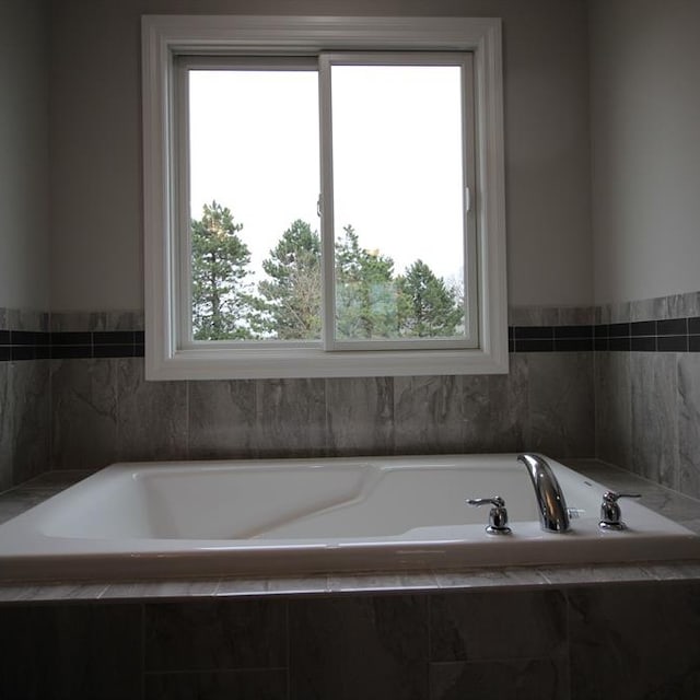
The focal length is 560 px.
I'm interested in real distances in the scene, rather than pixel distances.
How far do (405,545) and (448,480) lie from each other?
0.85 metres

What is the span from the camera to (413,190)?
2328 mm

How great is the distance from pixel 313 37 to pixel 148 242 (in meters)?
1.03

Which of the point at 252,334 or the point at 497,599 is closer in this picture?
the point at 497,599

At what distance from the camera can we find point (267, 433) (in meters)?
2.19

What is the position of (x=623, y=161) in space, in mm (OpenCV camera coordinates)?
(986, -679, 2023)

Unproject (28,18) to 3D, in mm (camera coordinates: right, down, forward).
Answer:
(-1165, -1204, 2041)

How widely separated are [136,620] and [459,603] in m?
0.62

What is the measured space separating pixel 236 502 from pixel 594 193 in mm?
1821

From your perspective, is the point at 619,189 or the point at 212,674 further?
the point at 619,189

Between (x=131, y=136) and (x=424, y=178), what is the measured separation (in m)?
1.18

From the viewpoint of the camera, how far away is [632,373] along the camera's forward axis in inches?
78.6

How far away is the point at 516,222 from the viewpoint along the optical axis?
7.39 ft

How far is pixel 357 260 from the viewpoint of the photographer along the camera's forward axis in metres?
2.31

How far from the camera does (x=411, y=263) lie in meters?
2.33

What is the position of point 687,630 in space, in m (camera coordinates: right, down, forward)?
(0.67, 0.56, 1.12)

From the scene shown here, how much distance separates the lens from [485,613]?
110 centimetres

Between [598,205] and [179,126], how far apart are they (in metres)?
1.71

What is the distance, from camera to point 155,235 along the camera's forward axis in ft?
7.11

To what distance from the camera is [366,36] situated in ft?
7.22

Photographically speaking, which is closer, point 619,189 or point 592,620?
point 592,620
